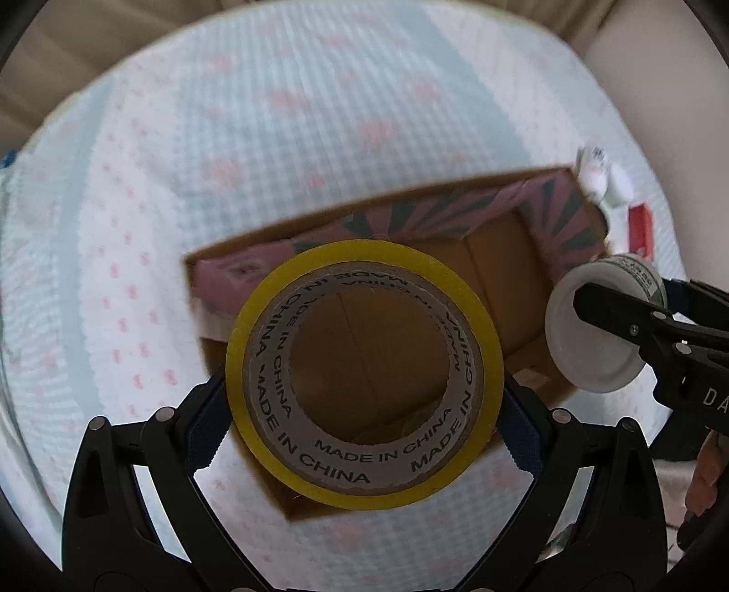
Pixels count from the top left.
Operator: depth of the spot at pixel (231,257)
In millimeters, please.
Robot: Somewhere near 154 millimeters.
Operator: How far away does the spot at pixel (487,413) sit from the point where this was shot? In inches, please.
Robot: The camera is 3.3 inches from the spot at pixel (487,413).
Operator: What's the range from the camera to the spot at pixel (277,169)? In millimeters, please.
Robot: About 264 millimeters from the camera.
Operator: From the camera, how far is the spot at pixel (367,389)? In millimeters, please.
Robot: I'd estimate 228 millimeters.
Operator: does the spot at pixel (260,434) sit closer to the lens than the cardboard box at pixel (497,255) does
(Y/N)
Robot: Y
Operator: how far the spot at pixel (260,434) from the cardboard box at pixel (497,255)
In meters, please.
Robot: approx 0.264 meters
